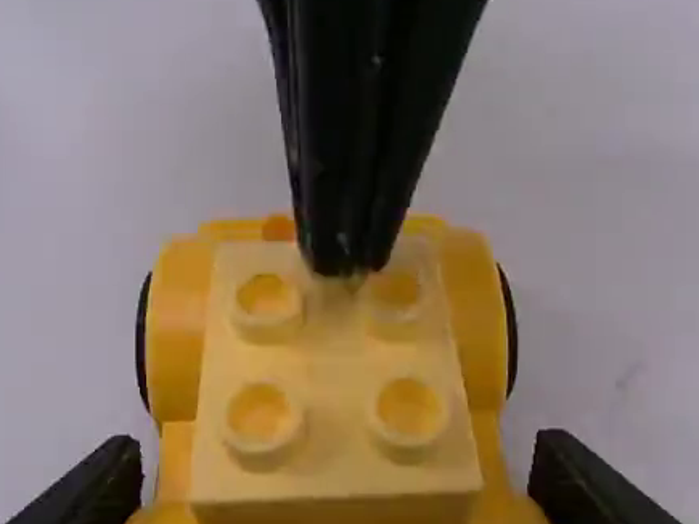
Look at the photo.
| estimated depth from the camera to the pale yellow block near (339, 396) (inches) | 3.0 |
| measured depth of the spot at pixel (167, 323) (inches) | 3.8 |
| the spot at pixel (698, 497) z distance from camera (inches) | 4.4 |
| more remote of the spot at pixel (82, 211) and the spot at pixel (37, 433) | spot at pixel (82, 211) |
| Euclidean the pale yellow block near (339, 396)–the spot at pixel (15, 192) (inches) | 4.7 |
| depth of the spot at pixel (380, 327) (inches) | 3.2 |
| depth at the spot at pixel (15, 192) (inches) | 6.1 |
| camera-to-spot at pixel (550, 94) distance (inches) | 7.1 |
